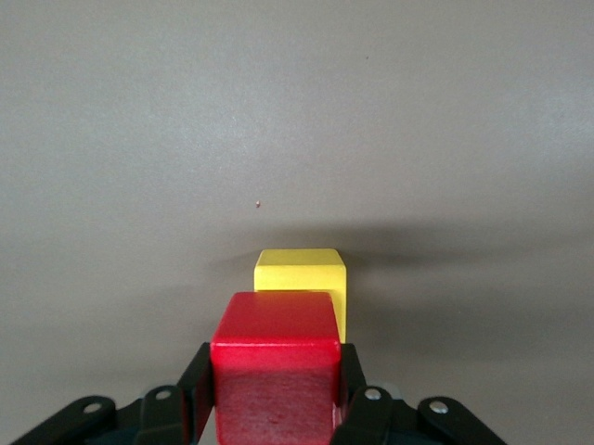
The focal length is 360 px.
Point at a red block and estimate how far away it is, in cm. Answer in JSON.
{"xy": [275, 345], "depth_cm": 13.8}
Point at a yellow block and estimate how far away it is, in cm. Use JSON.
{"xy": [283, 269], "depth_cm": 19.0}
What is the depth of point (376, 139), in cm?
22.7
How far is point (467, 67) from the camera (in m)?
0.222
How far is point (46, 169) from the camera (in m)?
0.226
